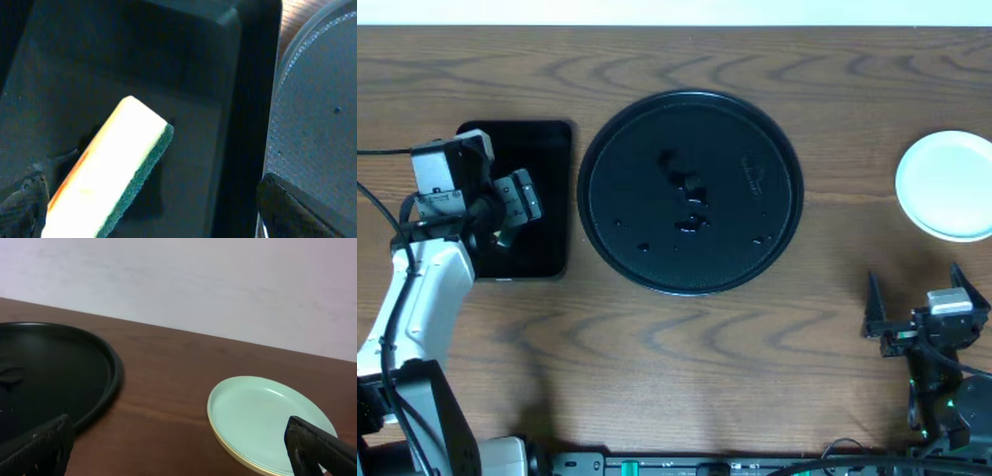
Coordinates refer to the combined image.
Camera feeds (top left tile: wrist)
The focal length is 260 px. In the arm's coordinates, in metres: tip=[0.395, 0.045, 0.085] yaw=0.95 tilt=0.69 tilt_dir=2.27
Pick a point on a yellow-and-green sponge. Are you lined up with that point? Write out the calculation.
Yellow-and-green sponge: pixel (108, 175)
Spot straight below the gripper: (135, 176)
Gap right in the image ≈ -0.014 m
Gap up in the image ≈ 0.001 m
Image right, in the arm's axes = (cos(yaw), sin(yaw)) = (cos(0.95), sin(0.95)) = (0.582, 0.813)
Image up, in the arm's axes = (-sin(yaw), cos(yaw)) = (-0.813, 0.582)
Move = gap right * image right + gap up * image up = -0.014 * (0.582, 0.813) + 0.001 * (-0.813, 0.582) = (-0.009, -0.011) m
Target = tip + move = (0.395, 0.045) + (-0.009, -0.011) = (0.386, 0.034) m
Distance to move = sqrt((-0.009)^2 + (-0.011)^2) = 0.014 m
Lined up (within 0.02 m)? 0.014 < 0.02, so yes
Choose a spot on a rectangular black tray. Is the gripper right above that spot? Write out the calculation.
Rectangular black tray: pixel (246, 48)
Spot straight below the gripper: (135, 176)
Gap right in the image ≈ 0.097 m
Gap up in the image ≈ 0.098 m
Image right, in the arm's axes = (cos(yaw), sin(yaw)) = (cos(0.95), sin(0.95)) = (0.582, 0.813)
Image up, in the arm's axes = (-sin(yaw), cos(yaw)) = (-0.813, 0.582)
Move = gap right * image right + gap up * image up = 0.097 * (0.582, 0.813) + 0.098 * (-0.813, 0.582) = (-0.023, 0.136) m
Target = tip + move = (0.395, 0.045) + (-0.023, 0.136) = (0.372, 0.181) m
Distance to move = sqrt((-0.023)^2 + 0.136^2) = 0.138 m
Lined up (within 0.02 m)? 0.138 >= 0.02, so no
